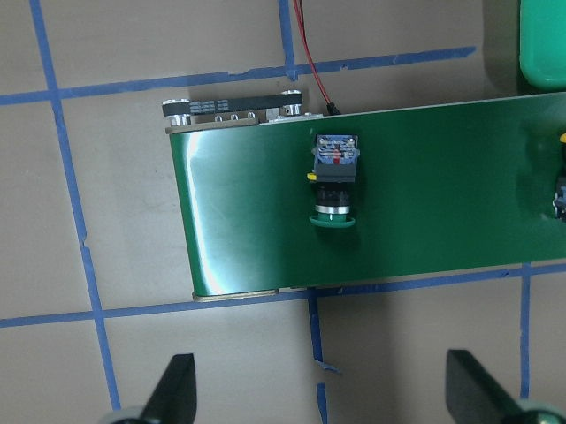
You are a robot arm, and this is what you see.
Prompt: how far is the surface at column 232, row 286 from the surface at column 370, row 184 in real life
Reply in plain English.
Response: The distance is about 157 mm.

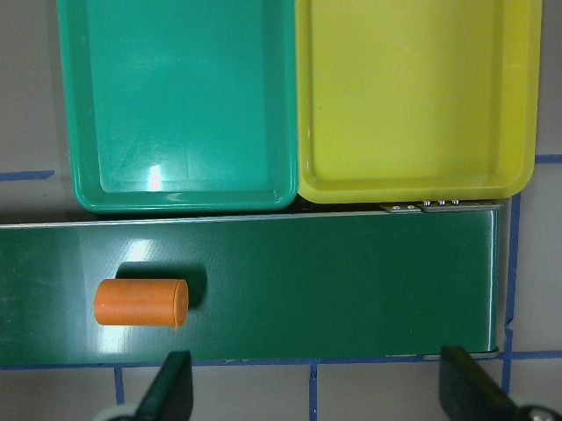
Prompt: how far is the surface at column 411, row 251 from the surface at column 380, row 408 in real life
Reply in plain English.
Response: The distance is about 225 mm.

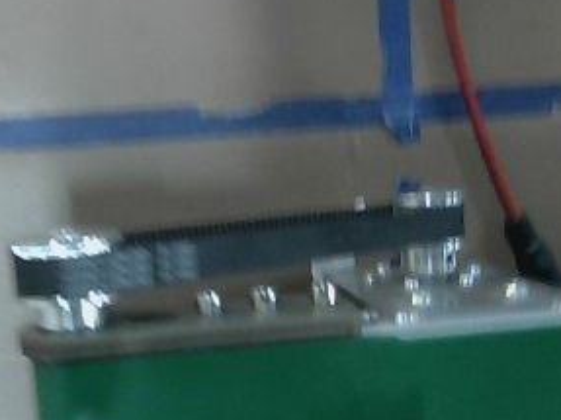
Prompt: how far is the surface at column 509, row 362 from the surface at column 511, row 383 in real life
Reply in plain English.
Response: The distance is about 6 mm.

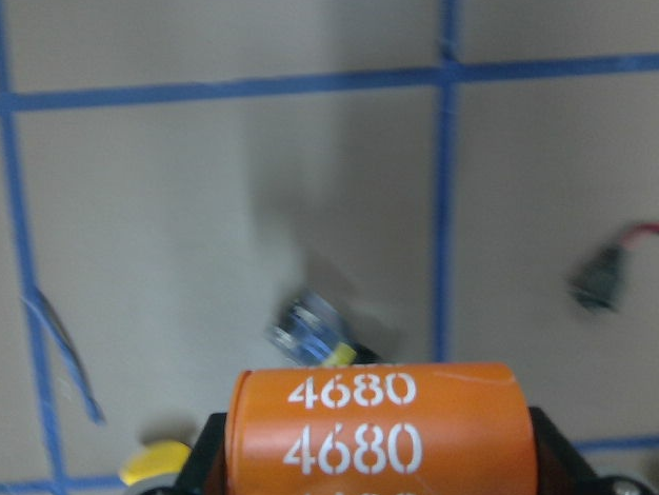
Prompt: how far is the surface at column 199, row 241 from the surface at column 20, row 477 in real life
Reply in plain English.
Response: The distance is about 225 mm.

